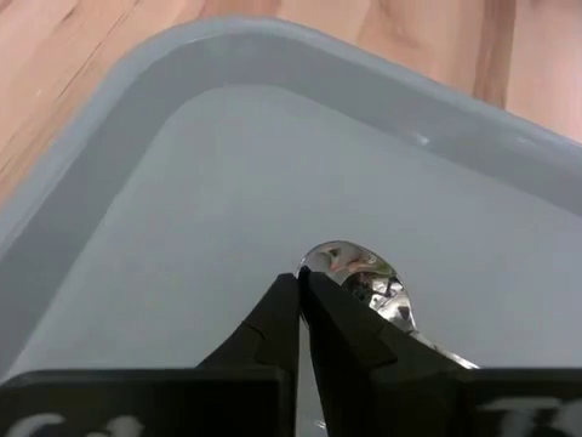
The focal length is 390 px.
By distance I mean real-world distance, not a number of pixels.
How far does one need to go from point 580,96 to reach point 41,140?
283 mm

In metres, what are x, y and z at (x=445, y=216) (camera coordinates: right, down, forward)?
(0.068, -0.001, 0.179)

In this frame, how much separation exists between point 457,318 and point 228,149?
4.60 inches

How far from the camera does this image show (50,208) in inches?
4.89

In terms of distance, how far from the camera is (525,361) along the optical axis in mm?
159

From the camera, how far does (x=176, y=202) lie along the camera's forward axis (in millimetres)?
153

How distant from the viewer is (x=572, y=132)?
0.726 ft

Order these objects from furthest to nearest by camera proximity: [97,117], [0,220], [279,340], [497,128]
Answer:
[497,128], [97,117], [0,220], [279,340]

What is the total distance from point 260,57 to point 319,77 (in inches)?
1.15

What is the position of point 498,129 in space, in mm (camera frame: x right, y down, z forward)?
(95, -41, 186)

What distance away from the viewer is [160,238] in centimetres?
14.6

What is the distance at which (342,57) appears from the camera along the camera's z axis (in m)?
0.182

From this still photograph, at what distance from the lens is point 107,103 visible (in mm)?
142

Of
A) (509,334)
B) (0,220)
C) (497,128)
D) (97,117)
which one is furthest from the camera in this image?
(497,128)

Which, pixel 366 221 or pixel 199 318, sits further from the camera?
pixel 366 221

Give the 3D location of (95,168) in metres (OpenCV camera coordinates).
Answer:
(-0.071, -0.018, 0.138)

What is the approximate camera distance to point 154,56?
0.510 ft

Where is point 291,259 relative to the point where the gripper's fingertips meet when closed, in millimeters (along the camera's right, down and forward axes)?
(-3, -4, 45)

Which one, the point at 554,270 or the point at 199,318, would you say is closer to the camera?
the point at 199,318

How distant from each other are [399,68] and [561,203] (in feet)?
0.331

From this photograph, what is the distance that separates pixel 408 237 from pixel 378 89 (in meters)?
0.070

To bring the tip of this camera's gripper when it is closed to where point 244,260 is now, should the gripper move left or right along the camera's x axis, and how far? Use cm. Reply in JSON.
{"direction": "left", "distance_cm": 2.1}

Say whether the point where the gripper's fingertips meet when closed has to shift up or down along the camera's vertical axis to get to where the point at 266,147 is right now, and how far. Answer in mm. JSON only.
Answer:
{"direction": "up", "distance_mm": 52}

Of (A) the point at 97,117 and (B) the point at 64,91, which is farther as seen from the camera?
(B) the point at 64,91

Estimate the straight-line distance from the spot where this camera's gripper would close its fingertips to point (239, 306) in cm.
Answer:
4.1

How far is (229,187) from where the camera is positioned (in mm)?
162

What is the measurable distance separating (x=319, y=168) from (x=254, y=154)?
0.097 ft
